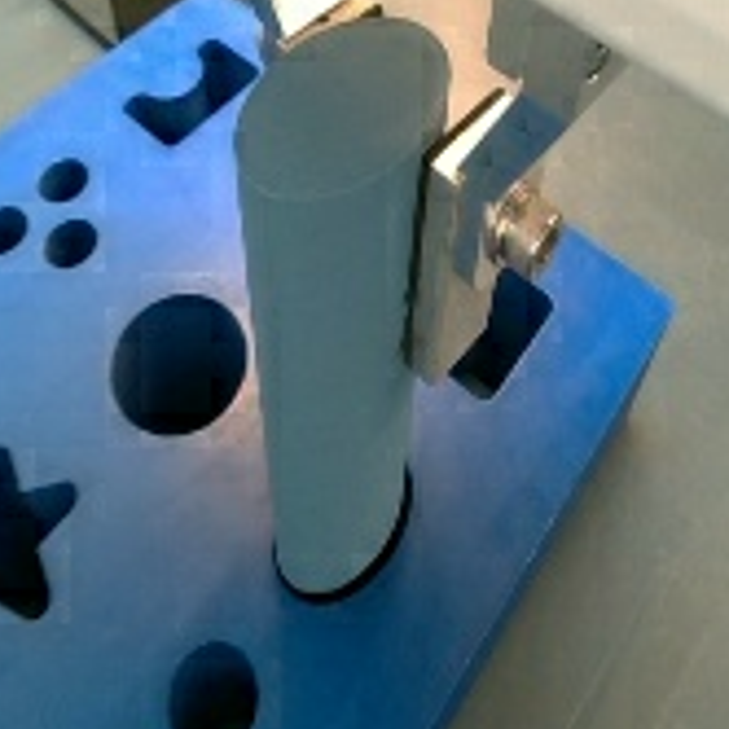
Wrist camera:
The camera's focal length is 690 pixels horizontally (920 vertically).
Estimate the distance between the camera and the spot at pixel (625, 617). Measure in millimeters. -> The estimated depth of the spot at pixel (625, 617) from the camera is 232 millimeters.
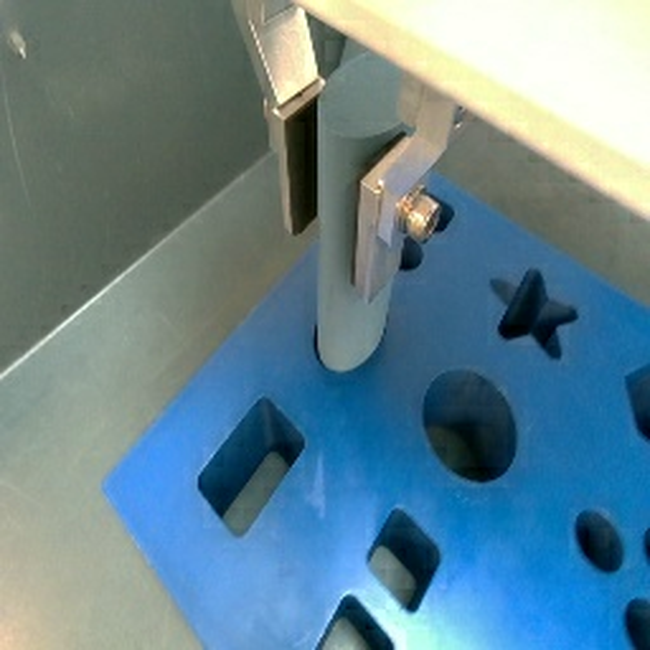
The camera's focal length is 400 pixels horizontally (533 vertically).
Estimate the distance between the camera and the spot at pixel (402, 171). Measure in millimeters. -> The estimated depth of the spot at pixel (402, 171) from the camera is 109 millimeters.
